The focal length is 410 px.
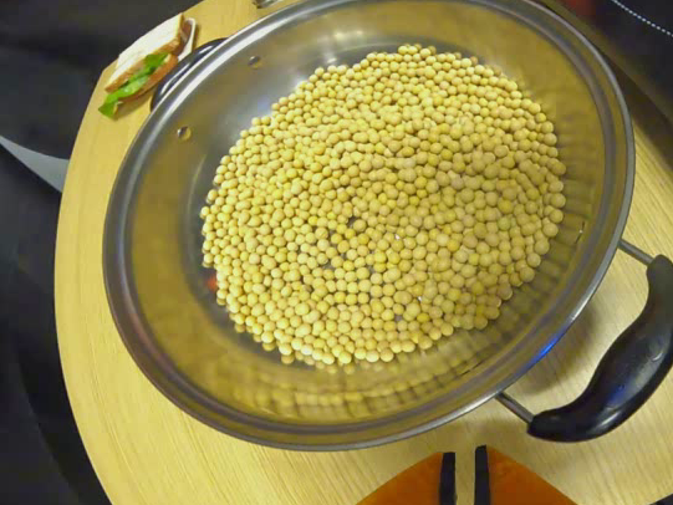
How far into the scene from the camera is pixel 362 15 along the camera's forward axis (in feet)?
0.678

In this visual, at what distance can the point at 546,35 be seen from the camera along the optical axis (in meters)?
0.138

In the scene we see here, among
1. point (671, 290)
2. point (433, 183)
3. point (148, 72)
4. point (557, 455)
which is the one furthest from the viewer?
point (148, 72)

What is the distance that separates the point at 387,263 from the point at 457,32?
6.11 inches

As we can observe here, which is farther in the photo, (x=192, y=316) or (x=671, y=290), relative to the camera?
(x=192, y=316)

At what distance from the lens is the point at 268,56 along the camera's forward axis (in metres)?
0.226

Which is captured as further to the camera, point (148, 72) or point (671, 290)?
point (148, 72)

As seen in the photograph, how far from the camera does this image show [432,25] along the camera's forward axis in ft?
0.642

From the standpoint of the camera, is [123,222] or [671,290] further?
[123,222]

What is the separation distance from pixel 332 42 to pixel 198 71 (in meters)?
0.087

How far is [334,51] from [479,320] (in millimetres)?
205

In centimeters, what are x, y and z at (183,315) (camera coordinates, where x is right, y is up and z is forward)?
(-8.3, -3.5, 19.9)

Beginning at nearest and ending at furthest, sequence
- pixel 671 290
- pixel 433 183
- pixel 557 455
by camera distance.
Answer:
1. pixel 671 290
2. pixel 557 455
3. pixel 433 183

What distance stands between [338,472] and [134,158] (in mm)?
220

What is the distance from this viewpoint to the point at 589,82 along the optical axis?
12.0 centimetres

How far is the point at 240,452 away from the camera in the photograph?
19.1cm

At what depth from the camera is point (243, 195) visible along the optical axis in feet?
0.731

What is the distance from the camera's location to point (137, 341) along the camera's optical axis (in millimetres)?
170

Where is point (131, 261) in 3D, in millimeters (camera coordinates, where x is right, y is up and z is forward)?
(-115, -4, 199)

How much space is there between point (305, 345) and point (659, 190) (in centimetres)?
18.5

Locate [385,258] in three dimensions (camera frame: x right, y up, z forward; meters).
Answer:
(0.022, -0.003, 0.178)

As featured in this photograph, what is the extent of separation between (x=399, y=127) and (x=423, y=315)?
0.110m

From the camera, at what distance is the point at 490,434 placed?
0.455 ft
